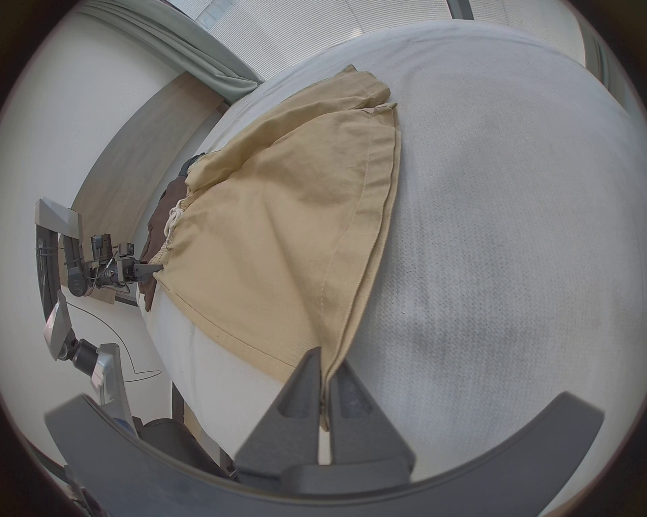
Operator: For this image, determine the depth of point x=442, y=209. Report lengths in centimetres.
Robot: ~9.0 cm
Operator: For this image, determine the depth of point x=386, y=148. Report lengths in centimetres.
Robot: ~11.1 cm
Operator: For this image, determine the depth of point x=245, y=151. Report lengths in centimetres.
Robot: ~20.4 cm
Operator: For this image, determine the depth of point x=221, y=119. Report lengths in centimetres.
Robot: ~83.1 cm
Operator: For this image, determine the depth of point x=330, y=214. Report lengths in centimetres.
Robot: ~12.2 cm
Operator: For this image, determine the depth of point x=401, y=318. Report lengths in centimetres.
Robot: ~8.6 cm
